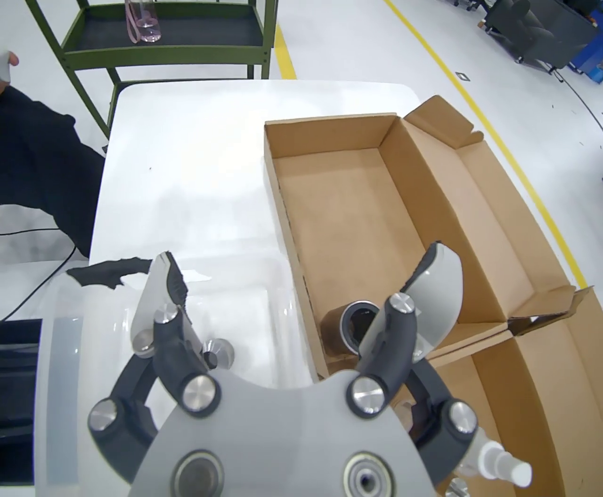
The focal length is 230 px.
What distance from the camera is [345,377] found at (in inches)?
2.42

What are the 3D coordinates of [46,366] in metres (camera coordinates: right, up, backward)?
(-0.179, -0.094, -0.151)

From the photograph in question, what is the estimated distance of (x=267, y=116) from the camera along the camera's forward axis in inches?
15.88

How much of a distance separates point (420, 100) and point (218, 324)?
1943 millimetres

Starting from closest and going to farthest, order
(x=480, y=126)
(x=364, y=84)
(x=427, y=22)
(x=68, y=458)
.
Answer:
(x=68, y=458)
(x=364, y=84)
(x=480, y=126)
(x=427, y=22)

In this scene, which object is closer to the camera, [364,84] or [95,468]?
[95,468]

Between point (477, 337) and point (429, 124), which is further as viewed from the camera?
point (429, 124)

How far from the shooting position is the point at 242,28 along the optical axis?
853 millimetres

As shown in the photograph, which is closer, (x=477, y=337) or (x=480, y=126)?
(x=477, y=337)

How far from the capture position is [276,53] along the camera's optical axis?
155.6 cm

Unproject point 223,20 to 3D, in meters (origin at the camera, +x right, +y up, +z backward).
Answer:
(-0.275, 0.885, -0.868)

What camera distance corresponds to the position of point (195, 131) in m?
0.374

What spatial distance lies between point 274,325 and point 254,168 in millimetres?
234

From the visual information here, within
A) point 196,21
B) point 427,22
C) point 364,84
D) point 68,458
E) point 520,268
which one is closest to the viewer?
point 68,458

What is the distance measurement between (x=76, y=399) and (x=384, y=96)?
678mm

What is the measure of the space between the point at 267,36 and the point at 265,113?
0.526m

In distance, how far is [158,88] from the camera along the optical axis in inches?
15.91

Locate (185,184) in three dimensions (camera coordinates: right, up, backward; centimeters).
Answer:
(-15.7, 8.1, -33.2)

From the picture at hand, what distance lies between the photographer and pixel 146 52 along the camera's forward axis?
26.86 inches

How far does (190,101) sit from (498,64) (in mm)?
3158

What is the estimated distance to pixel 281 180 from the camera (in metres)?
0.343

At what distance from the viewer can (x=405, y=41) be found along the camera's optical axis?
1879 mm

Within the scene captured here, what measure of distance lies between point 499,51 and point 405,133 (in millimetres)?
3372
